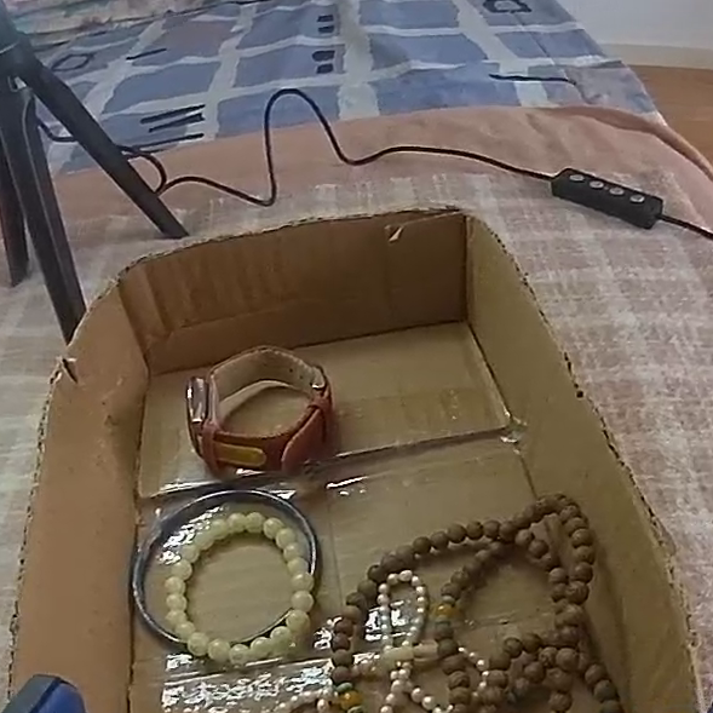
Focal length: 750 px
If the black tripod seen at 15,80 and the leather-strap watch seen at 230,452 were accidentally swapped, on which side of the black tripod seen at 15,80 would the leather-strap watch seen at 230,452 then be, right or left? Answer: Left.
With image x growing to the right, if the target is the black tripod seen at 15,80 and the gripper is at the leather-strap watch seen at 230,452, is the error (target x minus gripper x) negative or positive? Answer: Negative.
